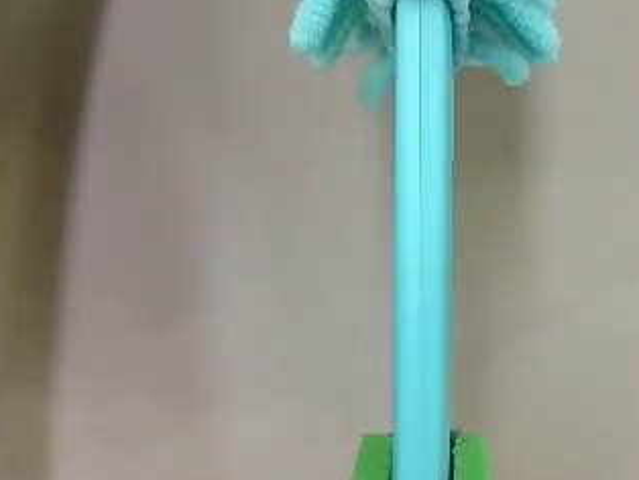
From the camera's viewpoint, the closer of the surface at (216, 466) and the surface at (424, 426) is the surface at (424, 426).
Along the viewing axis, the surface at (70, 84) lies beyond the surface at (430, 259) by 0.314 m.
In this image, the depth of the surface at (88, 462) is roughly 0.382 m.
